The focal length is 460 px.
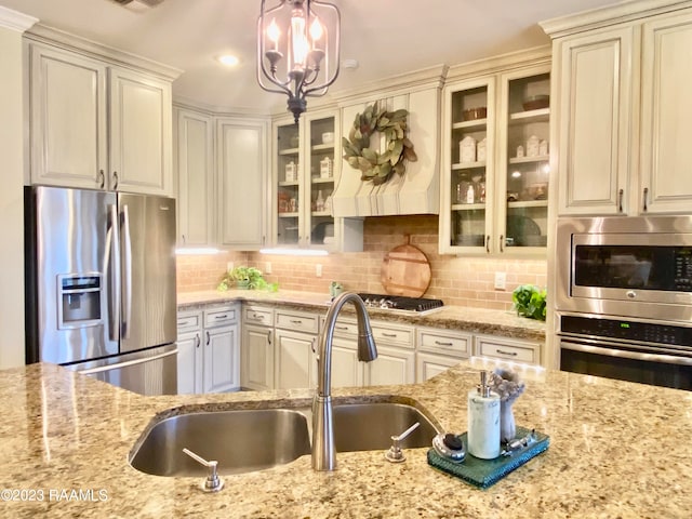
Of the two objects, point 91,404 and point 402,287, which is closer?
point 91,404

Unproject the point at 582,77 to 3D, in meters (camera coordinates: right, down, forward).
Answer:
(1.22, -0.94, 2.36)

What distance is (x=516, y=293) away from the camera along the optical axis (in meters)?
2.99

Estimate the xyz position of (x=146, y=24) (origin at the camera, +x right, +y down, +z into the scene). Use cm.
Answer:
(-108, -127, 247)

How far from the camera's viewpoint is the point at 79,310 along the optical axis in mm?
2604

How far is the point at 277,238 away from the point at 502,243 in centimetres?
205

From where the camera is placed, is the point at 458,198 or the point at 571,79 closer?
the point at 571,79

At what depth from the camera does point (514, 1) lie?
2.22 metres

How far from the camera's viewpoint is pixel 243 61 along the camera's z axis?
9.85ft

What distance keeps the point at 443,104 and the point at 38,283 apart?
8.89 feet

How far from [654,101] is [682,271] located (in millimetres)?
820

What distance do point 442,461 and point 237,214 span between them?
3.48m

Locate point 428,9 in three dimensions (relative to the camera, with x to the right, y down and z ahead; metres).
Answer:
(0.42, -1.26, 2.30)

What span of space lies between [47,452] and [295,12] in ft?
5.31

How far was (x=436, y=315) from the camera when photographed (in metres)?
3.03

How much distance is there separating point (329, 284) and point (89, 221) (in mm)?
2116

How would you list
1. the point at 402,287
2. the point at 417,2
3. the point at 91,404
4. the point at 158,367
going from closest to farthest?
the point at 91,404 < the point at 417,2 < the point at 158,367 < the point at 402,287

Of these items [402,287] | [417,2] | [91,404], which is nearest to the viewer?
[91,404]

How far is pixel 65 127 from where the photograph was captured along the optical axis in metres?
2.61

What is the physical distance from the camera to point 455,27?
252 centimetres

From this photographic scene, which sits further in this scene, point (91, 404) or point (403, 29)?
point (403, 29)

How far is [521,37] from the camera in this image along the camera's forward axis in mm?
2635

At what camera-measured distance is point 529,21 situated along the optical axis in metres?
2.43
